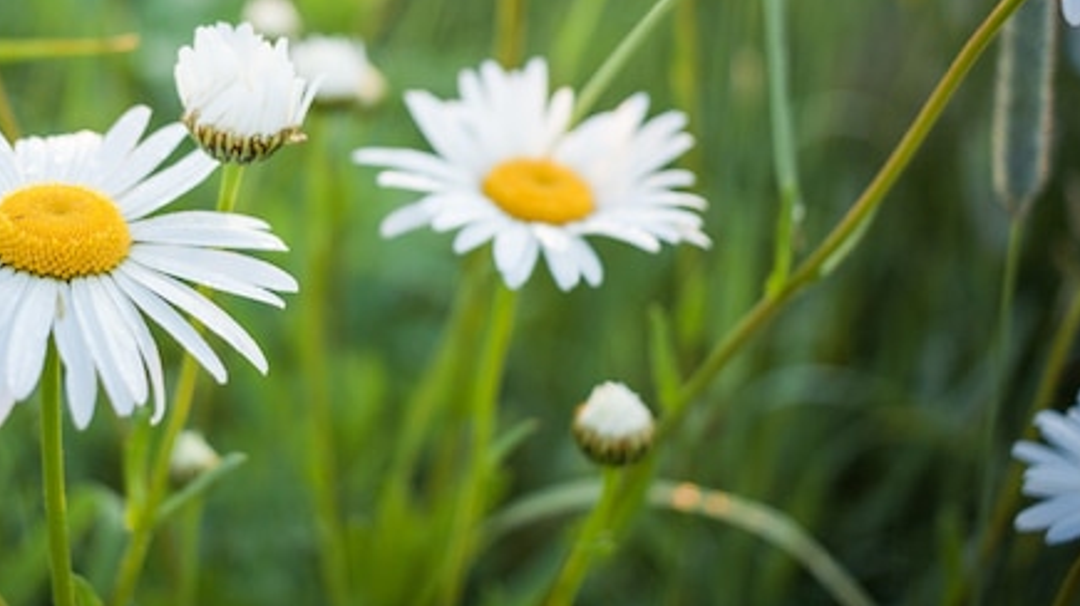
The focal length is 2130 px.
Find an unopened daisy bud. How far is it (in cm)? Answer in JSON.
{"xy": [239, 93], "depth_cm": 22.7}
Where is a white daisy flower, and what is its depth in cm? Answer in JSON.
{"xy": [48, 266], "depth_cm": 21.5}
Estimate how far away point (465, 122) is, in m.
0.288
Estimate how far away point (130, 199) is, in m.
0.230
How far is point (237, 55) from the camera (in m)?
0.229
